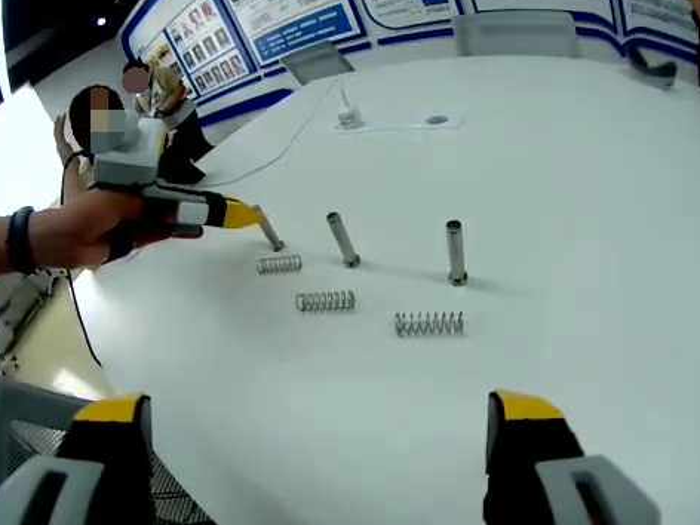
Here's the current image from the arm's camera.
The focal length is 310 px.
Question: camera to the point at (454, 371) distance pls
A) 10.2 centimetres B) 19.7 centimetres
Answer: B)

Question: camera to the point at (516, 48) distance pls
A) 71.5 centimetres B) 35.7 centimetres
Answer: A)

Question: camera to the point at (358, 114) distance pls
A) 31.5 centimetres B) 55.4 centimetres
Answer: B)

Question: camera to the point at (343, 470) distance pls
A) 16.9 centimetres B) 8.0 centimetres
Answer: A)

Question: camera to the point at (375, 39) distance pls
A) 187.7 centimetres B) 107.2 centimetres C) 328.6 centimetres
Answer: A)

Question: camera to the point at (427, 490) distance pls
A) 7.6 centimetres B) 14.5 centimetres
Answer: B)

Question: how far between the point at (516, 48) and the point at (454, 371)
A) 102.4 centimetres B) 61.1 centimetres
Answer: A)

